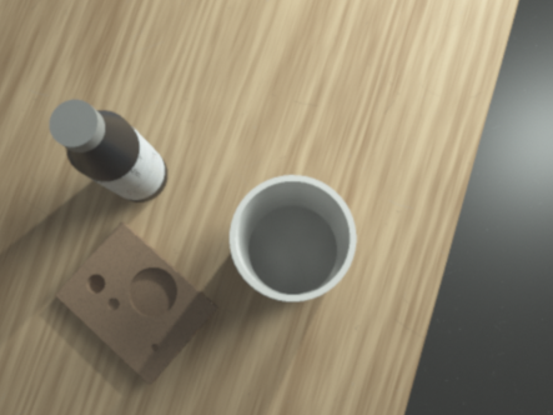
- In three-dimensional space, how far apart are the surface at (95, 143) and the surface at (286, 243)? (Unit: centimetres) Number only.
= 18.7
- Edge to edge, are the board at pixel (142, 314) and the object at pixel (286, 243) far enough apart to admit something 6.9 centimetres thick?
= No
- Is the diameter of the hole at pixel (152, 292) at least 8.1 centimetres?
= No
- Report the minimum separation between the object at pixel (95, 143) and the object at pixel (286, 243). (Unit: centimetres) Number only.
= 8.3
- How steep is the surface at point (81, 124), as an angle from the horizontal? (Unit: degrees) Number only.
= 0
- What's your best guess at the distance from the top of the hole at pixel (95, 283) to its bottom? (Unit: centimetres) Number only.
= 0.9
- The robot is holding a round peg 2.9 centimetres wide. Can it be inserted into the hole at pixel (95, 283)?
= No
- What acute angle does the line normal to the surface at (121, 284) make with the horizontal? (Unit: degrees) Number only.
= 89
